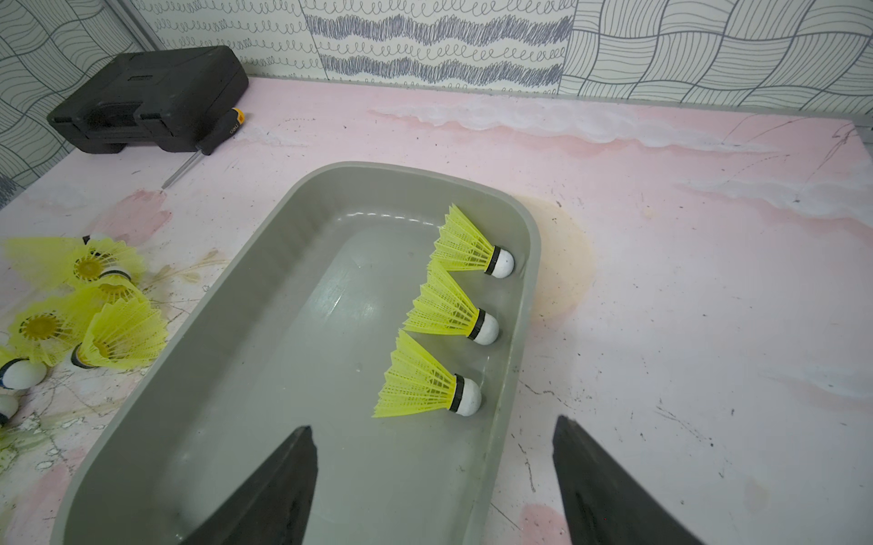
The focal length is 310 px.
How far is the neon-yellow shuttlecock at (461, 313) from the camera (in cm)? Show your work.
Actual span: about 7.3 cm
Endpoints: (420, 295), (498, 329)
Apparent span = sqrt((498 - 420)^2 + (329 - 295)^2) = 85 px
Distance from the camera = focal length * actual span / apparent span = 310 * 7.3 / 85 = 26.6 cm
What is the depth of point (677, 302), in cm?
27.5
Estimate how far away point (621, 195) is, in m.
0.34
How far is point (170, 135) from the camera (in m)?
0.45
